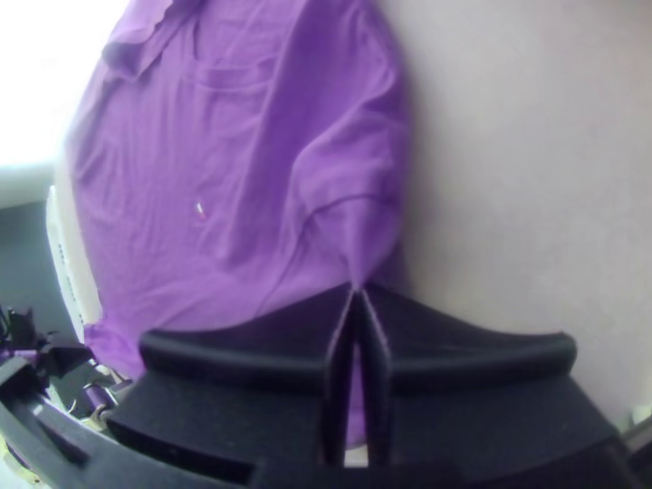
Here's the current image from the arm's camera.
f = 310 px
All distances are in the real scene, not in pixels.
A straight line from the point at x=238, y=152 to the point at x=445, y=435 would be 0.181 meters long.
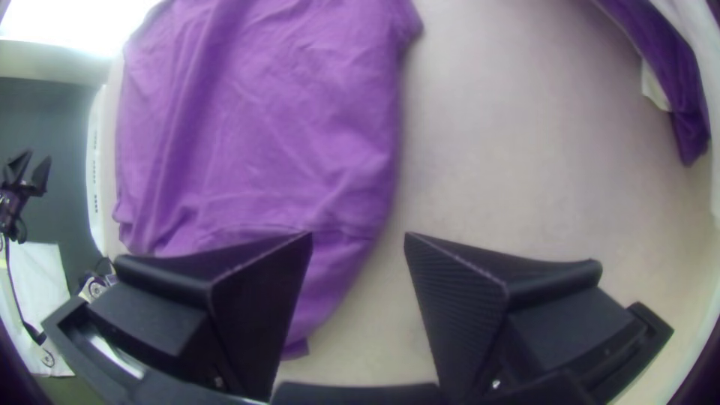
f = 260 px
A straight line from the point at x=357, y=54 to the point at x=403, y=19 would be 0.035 meters long.
